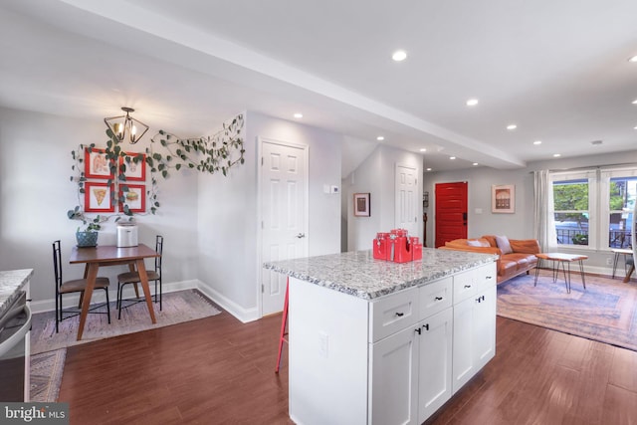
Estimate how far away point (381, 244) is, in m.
2.182
